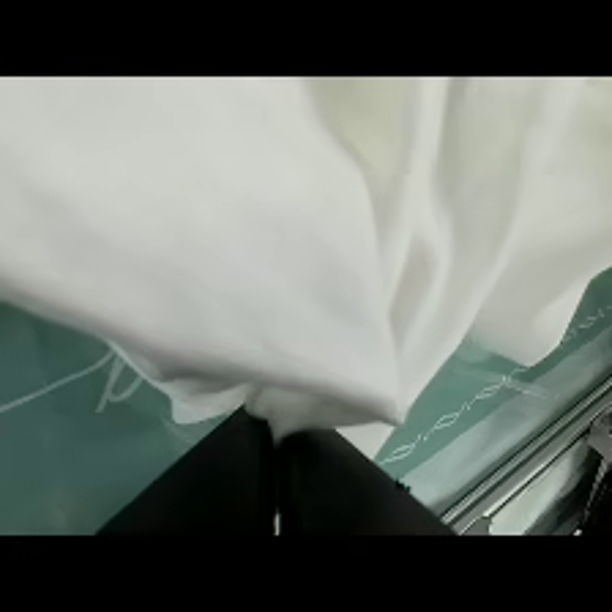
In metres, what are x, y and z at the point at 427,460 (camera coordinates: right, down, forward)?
(0.071, 0.072, 0.328)

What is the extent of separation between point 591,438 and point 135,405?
40.1 cm

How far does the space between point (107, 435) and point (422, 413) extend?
167mm

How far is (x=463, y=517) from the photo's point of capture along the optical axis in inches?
14.98

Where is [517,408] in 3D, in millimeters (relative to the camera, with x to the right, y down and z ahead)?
(136, 54, 383)

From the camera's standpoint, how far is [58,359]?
0.528ft

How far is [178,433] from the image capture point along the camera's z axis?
199mm

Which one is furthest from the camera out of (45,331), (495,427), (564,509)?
(564,509)

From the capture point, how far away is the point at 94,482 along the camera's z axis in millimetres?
186

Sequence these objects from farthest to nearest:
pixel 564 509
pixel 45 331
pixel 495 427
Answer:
pixel 564 509, pixel 495 427, pixel 45 331

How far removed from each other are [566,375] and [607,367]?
0.240 feet

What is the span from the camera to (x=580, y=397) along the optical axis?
1.490ft

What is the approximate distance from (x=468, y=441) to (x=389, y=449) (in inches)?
3.00

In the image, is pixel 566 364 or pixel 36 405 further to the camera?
pixel 566 364

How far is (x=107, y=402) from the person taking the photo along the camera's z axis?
0.177 m

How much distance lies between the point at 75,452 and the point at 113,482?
0.019 metres

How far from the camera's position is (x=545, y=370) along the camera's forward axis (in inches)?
15.27

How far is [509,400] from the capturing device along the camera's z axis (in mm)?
370

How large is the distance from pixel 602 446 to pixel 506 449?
12.6 centimetres

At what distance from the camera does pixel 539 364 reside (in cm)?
37.8

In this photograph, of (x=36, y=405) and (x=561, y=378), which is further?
(x=561, y=378)

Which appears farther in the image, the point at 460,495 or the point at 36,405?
the point at 460,495

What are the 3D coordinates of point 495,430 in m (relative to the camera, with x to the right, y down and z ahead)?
(0.120, 0.065, 0.373)
